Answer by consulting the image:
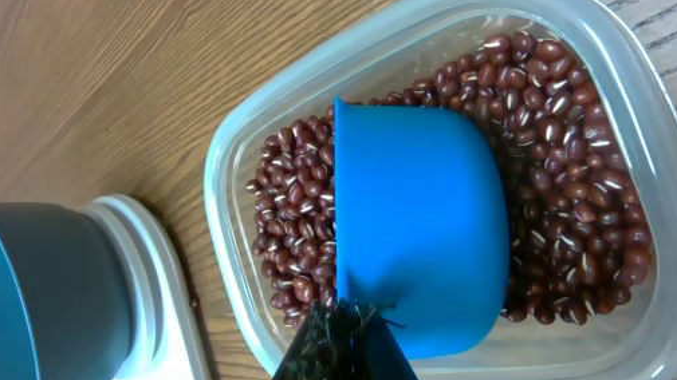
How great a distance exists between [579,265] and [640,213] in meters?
0.022

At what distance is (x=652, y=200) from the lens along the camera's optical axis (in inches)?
3.46

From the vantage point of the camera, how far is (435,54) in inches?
5.34

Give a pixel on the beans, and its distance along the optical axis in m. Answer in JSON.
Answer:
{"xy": [577, 134], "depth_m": 0.122}

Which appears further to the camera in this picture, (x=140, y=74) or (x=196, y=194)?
(x=140, y=74)

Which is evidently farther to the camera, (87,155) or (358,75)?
(87,155)

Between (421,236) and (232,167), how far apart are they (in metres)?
0.093

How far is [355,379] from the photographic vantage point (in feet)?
0.237

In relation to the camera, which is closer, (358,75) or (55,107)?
(358,75)

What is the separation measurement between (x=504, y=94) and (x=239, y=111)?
9.2 centimetres

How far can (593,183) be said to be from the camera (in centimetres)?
12.1

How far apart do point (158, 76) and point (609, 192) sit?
11.95 inches

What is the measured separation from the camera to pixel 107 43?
363 mm

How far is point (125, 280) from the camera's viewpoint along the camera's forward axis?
31.0cm

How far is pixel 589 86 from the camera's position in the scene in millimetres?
116

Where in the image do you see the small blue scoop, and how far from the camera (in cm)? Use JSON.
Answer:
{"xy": [421, 242], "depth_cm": 11.3}

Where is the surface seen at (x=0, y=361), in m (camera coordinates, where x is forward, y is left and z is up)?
(0.358, 0.265, -0.135)

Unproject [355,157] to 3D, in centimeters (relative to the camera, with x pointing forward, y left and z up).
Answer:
(11.9, -0.5, 0.9)

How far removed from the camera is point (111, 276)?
0.985ft
